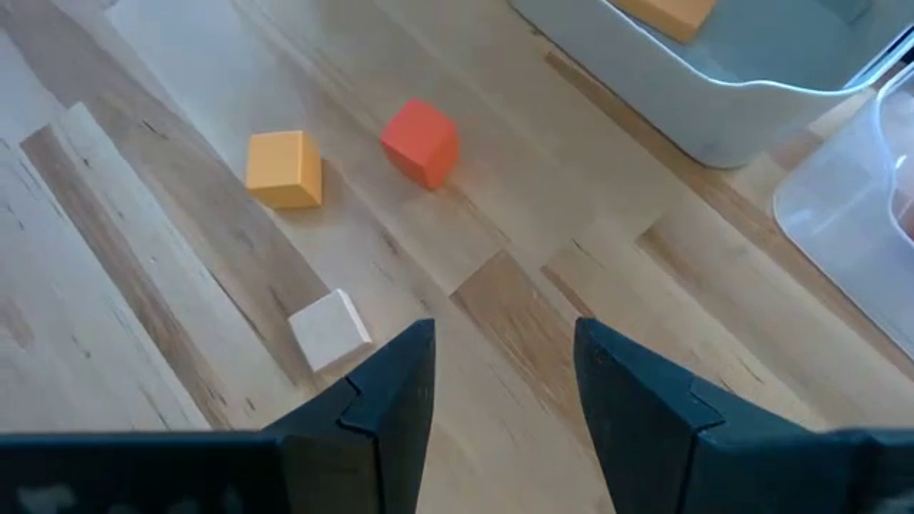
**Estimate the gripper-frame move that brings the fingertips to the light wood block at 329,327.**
0.078 meters to the left, 0.055 meters down and 0.103 meters forward.

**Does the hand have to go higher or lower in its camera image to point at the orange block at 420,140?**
Up.

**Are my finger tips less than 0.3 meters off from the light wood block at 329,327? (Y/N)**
Y.

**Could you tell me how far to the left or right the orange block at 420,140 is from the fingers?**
0.034 meters to the left.

